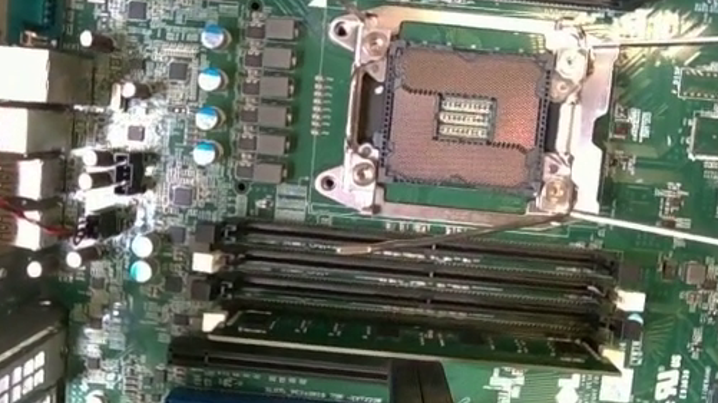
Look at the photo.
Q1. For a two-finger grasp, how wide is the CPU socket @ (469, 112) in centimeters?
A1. 5.8

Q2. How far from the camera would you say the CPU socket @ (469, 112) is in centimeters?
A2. 20.6

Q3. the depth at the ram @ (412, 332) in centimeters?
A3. 20.2

